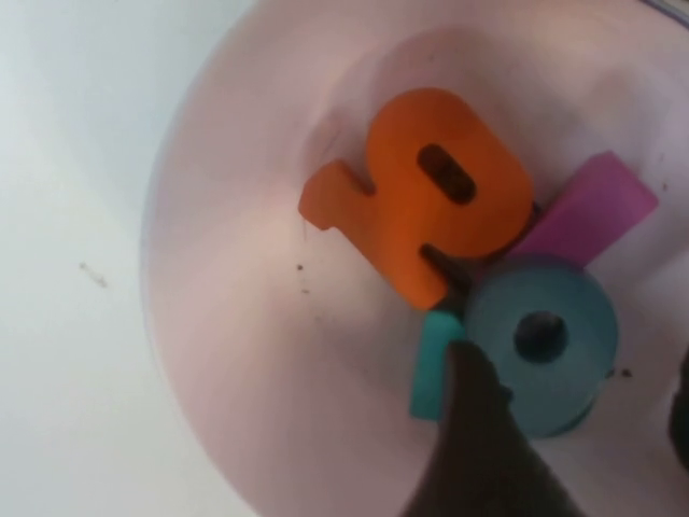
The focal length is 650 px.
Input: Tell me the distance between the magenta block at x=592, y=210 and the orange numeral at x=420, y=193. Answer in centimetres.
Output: 3.3 centimeters.
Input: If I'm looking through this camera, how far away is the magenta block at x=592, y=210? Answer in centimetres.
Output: 12.5 centimeters.
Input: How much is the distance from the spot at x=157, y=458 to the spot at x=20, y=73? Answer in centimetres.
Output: 10.7 centimeters.
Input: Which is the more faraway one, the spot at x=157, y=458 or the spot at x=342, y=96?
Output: The spot at x=157, y=458.
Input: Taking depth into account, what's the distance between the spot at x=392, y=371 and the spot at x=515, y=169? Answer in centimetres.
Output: 5.4 centimeters.
